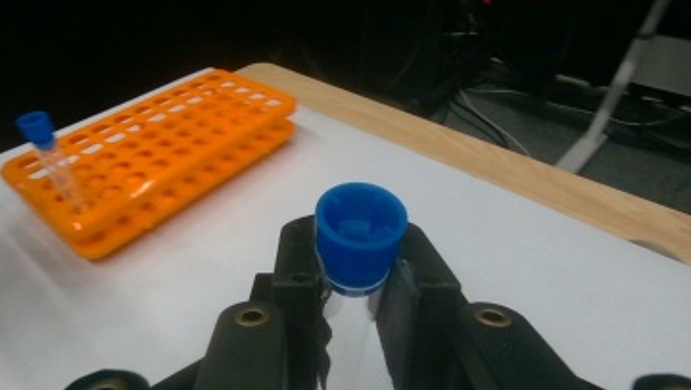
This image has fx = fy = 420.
<question>The orange rack seen at (156, 154) vs the blue cap seen at (361, 221): which is larger in real life? Answer in a sentence.</question>
<answer>That's the orange rack.</answer>
<question>Teleop here, how wide is the blue cap seen at (361, 221) so I can set the jaws? Tell me briefly.</question>
<answer>The blue cap seen at (361, 221): about 16 mm.</answer>
<question>What's the depth of the orange rack seen at (156, 154) in this frame? Answer in a sentence.</question>
<answer>I'd say 346 mm.</answer>
